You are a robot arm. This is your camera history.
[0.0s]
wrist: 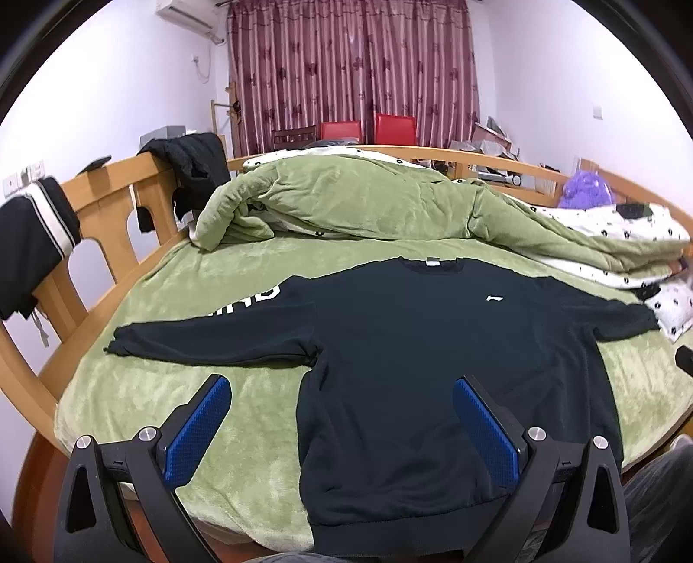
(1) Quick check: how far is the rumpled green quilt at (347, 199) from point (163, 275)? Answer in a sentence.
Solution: I get 24.3 in.
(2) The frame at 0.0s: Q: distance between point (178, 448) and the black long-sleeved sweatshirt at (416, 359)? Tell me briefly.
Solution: approx 14.9 in
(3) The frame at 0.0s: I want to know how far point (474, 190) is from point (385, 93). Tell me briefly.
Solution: Roughly 72.3 in in a straight line.
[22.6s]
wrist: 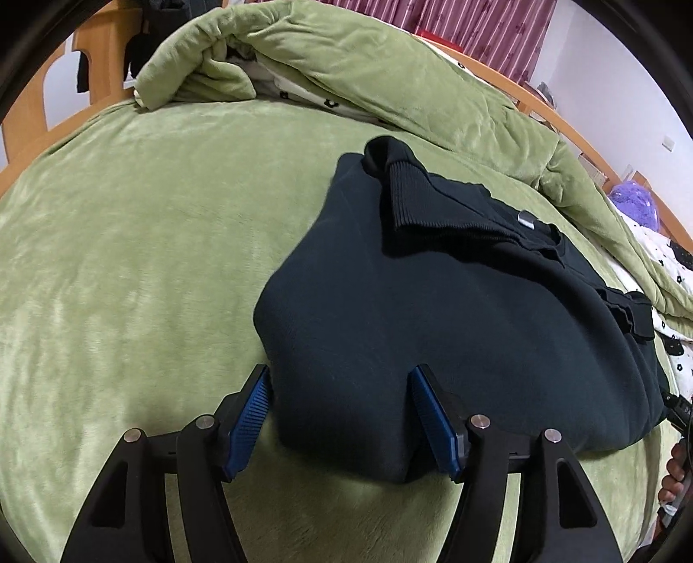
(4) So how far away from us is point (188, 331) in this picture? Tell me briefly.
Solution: Close to 4.9 in.
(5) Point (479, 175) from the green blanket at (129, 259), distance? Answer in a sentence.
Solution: It comes to 18.8 in.
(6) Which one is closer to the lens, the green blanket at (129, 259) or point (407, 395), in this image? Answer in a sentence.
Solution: Point (407, 395) is closer.
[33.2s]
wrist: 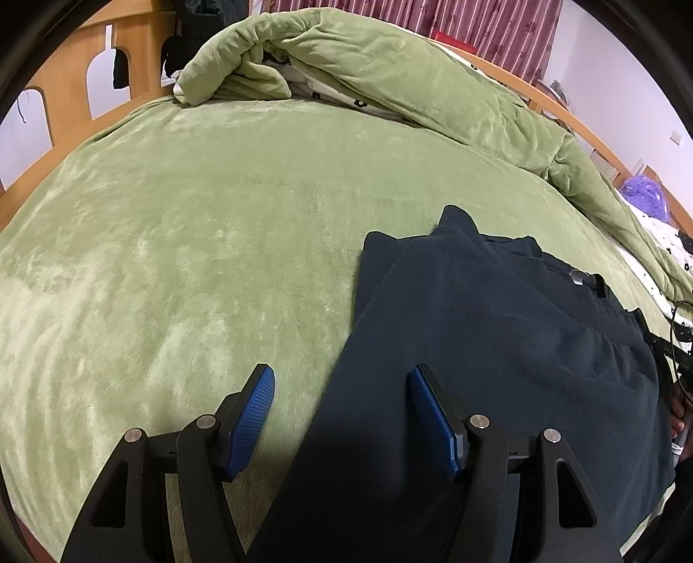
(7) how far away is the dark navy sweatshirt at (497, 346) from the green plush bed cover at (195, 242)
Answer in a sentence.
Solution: My estimate is 8.6 in.
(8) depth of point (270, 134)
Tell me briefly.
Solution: 12.2 in or so.
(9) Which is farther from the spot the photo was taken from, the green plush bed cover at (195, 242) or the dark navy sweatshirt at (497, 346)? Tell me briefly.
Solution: Looks like the green plush bed cover.
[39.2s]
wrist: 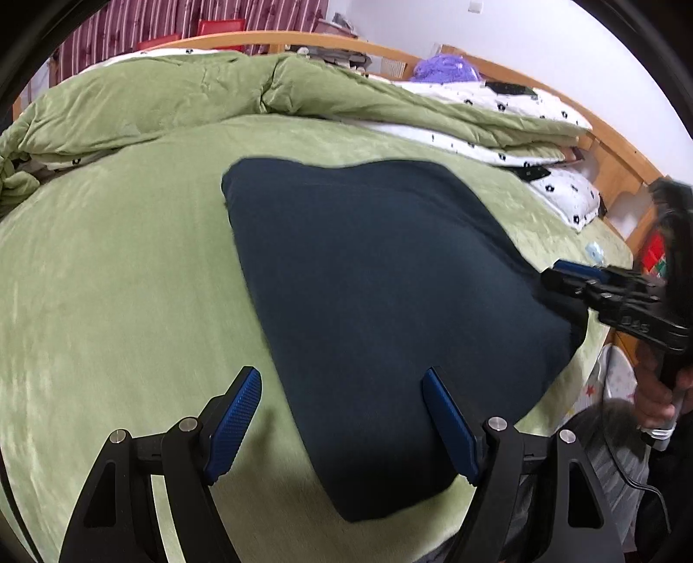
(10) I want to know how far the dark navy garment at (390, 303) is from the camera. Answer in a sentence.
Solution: That's 6.3 in.
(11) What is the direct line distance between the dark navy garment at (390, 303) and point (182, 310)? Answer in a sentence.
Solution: It comes to 6.3 in.
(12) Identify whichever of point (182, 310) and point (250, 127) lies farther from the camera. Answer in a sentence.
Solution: Point (250, 127) is farther.
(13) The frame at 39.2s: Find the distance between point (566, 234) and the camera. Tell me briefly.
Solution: Estimated at 17.2 in.
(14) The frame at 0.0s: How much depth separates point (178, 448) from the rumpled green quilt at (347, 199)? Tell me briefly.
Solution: 28.5 in farther.
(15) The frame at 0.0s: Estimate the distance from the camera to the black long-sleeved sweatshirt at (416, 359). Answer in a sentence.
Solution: It's roughly 15.7 in from the lens.
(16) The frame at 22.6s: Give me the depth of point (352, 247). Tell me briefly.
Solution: Roughly 6.2 in.
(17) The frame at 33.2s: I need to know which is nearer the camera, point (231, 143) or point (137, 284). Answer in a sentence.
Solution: Point (137, 284) is closer.
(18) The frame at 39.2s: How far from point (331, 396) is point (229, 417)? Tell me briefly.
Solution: Approximately 2.4 in.
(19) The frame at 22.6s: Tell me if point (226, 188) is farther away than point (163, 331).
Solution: yes
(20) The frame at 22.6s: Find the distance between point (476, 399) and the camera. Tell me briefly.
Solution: Roughly 4.7 in.
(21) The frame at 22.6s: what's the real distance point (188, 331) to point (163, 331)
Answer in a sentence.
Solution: They're about 0.6 in apart.
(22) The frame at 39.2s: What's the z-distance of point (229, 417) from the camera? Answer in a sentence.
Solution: Point (229, 417) sits about 3.2 in away.
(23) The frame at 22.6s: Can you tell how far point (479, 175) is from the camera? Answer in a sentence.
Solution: It's roughly 14.5 in from the lens.
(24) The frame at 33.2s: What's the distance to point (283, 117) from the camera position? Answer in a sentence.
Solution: It's 14.4 in away.
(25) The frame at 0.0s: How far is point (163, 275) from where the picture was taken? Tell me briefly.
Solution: 26.8 in, roughly.
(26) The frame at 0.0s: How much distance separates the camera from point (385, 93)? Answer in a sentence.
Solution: It's 72.3 in away.
